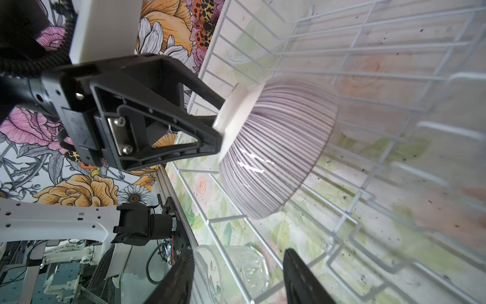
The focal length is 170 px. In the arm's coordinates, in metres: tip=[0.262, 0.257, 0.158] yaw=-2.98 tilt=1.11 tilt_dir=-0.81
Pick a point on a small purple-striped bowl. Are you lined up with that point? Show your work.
Small purple-striped bowl: pixel (276, 147)
Spot straight below the gripper: (335, 243)
Error right in the picture ≈ 0.033 m, after correcting for the viewing angle (in raw pixels, the point is left of the landing spot)
Error up in the picture ≈ 0.052 m
Picture right, in the arm's axes = (cos(yaw), sin(yaw)) = (cos(-2.98), sin(-2.98)) = (-0.987, -0.161)
Picture up, in the arm's axes = (-sin(yaw), cos(yaw)) = (0.161, -0.987)
Move = error right · picture right + error up · picture up = 0.033 · (-0.987, -0.161) + 0.052 · (0.161, -0.987) = (-0.024, -0.057) m
Goal = tip + move = (0.262, 0.257) + (-0.024, -0.057) = (0.238, 0.200) m
Distance to move = √((-0.024)² + (-0.057)²) = 0.062 m
Lined up (within 0.02 m)? 0.062 ≥ 0.02, so no
